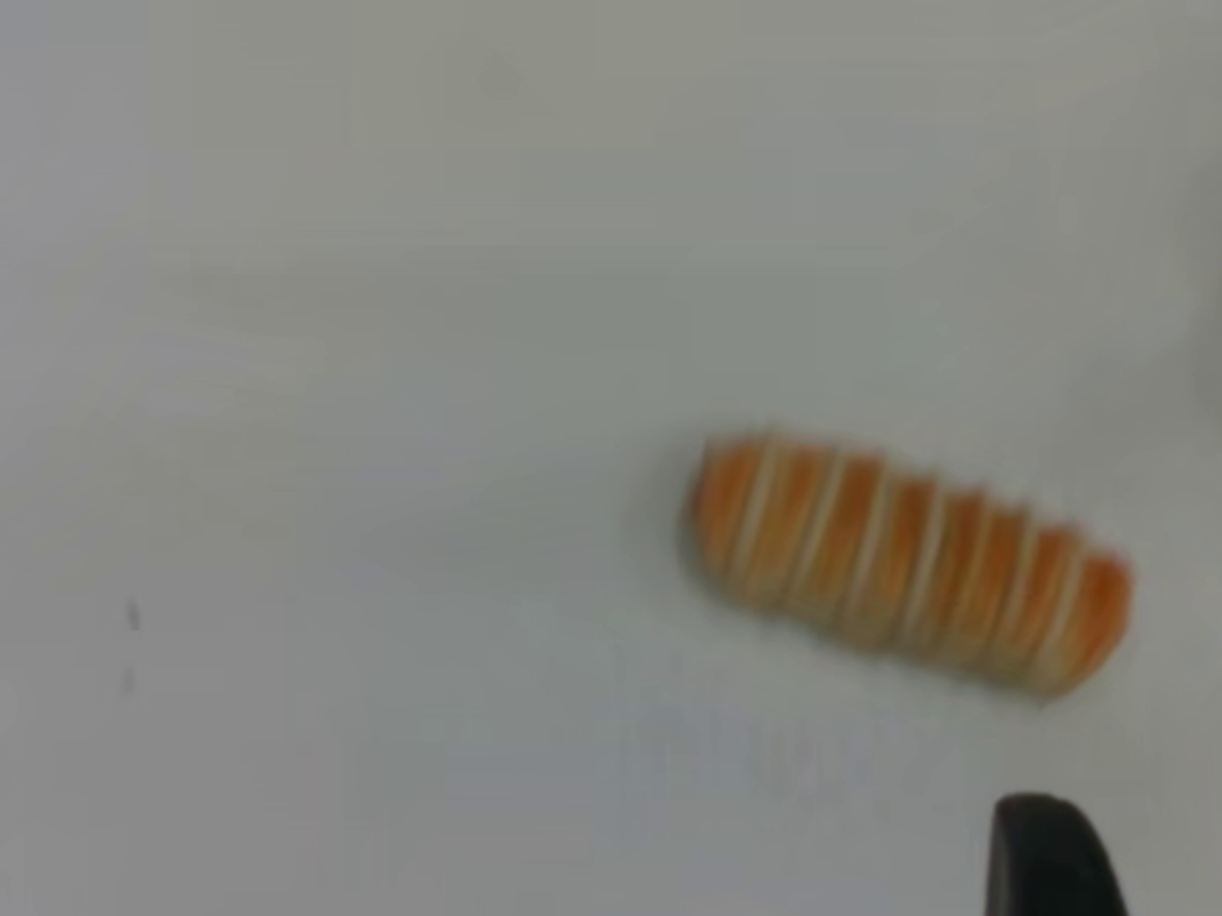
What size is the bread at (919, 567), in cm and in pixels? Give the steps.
Actual size: about 13.3 cm
Edge pixels: (695, 491), (1120, 635)
Size in the image = sqrt((1120 - 695)^2 + (635 - 491)^2) = 449 px
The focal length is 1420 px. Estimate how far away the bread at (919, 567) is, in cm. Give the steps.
Distance from the camera = focal length * actual size / size in the image = 1420 * 13.3 / 449 = 42.1 cm
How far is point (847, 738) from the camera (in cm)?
41.6
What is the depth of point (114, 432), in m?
0.412
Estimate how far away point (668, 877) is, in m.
0.385
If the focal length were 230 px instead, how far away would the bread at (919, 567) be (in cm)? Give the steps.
Distance from the camera = focal length * actual size / size in the image = 230 * 13.3 / 449 = 6.8 cm
